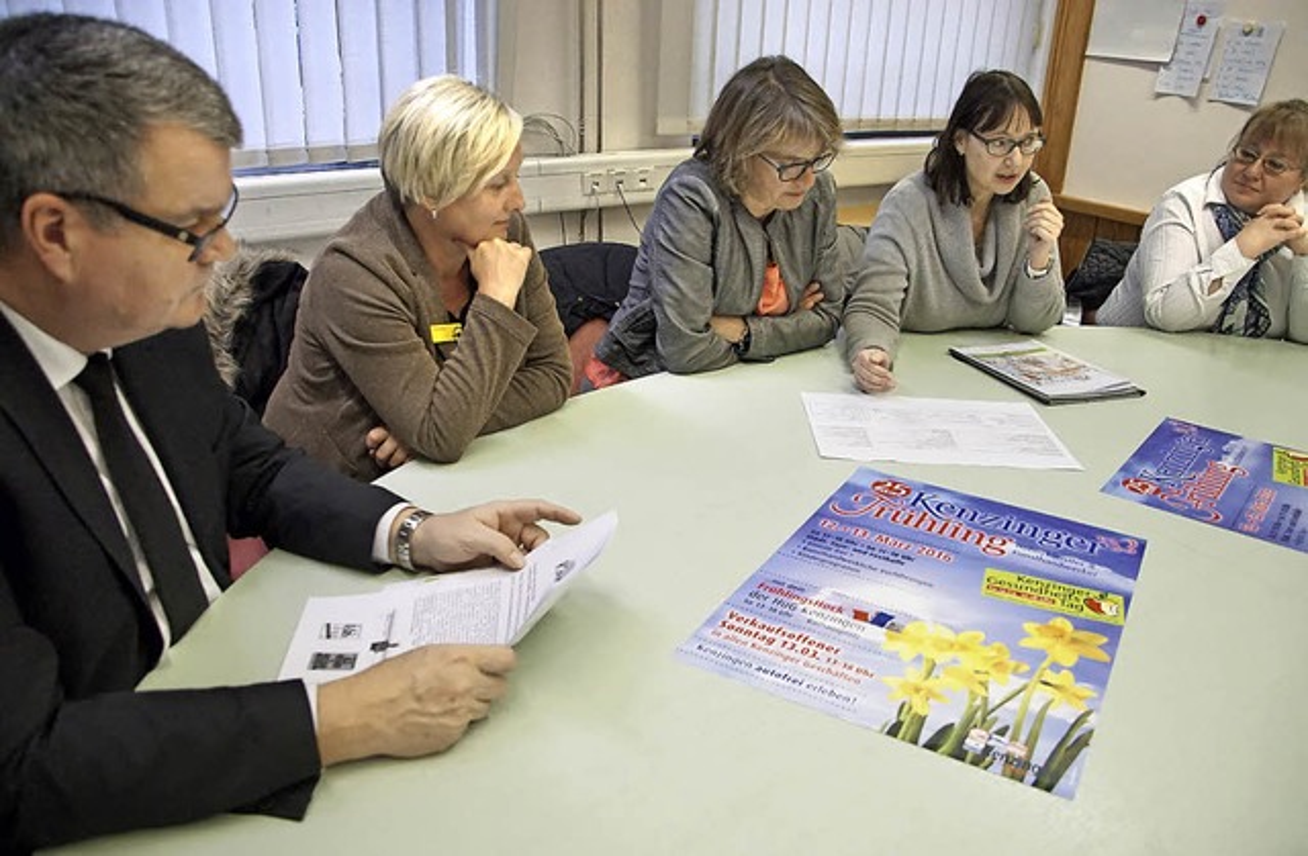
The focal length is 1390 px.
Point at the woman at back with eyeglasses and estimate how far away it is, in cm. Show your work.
Position in the image: (736, 238)
Edge pixels: (675, 368), (810, 78)
Span in the image = sqrt((810 - 675)**2 + (368 - 78)**2) = 320 px
Actual span ~ 44.0 cm
Depth = focal length * actual span / span in the image = 1390 * 44.0 / 320 = 191.1 cm
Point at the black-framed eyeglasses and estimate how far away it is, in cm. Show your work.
Position in the image: (164, 225)
Edge pixels: (58, 195), (225, 227)
Span in the image = sqrt((225 - 58)**2 + (227 - 195)**2) = 170 px
Actual span ~ 13.2 cm
Depth = focal length * actual span / span in the image = 1390 * 13.2 / 170 = 107.9 cm
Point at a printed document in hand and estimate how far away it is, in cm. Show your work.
Position in the image: (438, 609)
Edge pixels: (283, 662), (610, 536)
Span in the image = sqrt((610 - 283)**2 + (662 - 536)**2) = 350 px
Actual span ~ 29.9 cm
Depth = focal length * actual span / span in the image = 1390 * 29.9 / 350 = 118.7 cm
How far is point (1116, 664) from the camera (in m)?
1.194
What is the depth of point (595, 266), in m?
2.463
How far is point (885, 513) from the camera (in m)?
1.427
